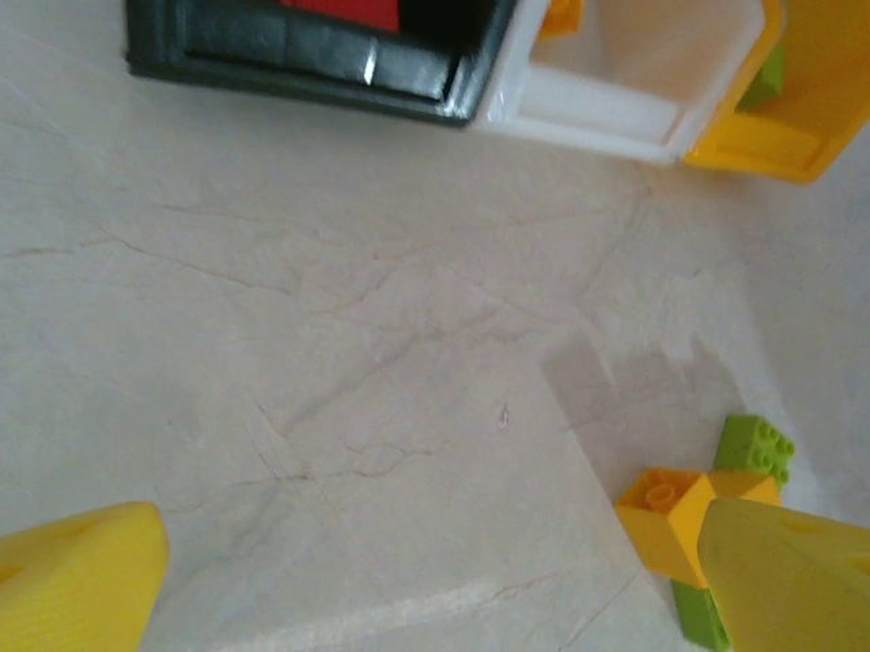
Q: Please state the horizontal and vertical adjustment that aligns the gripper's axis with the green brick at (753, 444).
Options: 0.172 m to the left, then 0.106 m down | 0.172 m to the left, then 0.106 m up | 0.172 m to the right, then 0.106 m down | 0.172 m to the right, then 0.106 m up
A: 0.172 m to the right, then 0.106 m down
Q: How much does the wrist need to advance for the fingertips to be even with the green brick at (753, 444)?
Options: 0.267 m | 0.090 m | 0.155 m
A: 0.155 m
